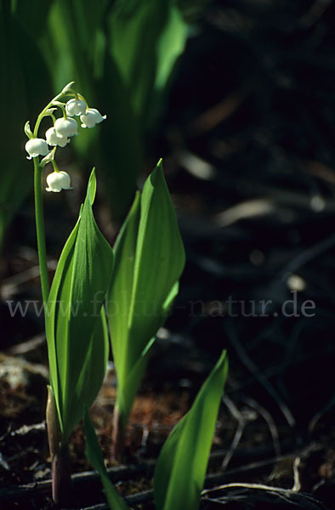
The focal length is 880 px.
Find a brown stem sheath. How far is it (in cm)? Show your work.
Position in the image: (117, 436)
Endpoints: (116, 405), (118, 461)
Span in the image = √((118 - 116)² + (461 - 405)²) = 56 px
Physical span ≈ 3.0 cm
Distance from the camera = focal length · physical span / span in the image = 880 · 3.0 / 56 = 47.1 cm
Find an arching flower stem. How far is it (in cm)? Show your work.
Position in the image: (40, 232)
Endpoints: (36, 157), (45, 312)
Span in the image = √((45 - 36)² + (312 - 157)²) = 155 px
Physical span ≈ 6.9 cm
Distance from the camera = focal length · physical span / span in the image = 880 · 6.9 / 155 = 39.2 cm
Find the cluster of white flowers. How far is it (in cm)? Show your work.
Position in the image: (63, 138)
Endpoints: (46, 189), (82, 96)
Span in the image = √((82 - 46)² + (189 - 96)²) = 100 px
Physical span ≈ 4.3 cm
Distance from the camera = focal length · physical span / span in the image = 880 · 4.3 / 100 = 37.8 cm
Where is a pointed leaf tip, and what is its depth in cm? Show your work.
Position in the image: (92, 187)
Endpoints: (91, 205), (94, 167)
Span in the image = √((94 - 91)² + (205 - 167)²) = 38 px
Physical span ≈ 1.7 cm
Distance from the camera = focal length · physical span / span in the image = 880 · 1.7 / 38 = 39.4 cm
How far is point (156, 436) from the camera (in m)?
0.506
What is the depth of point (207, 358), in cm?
58.6
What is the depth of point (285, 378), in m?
0.574
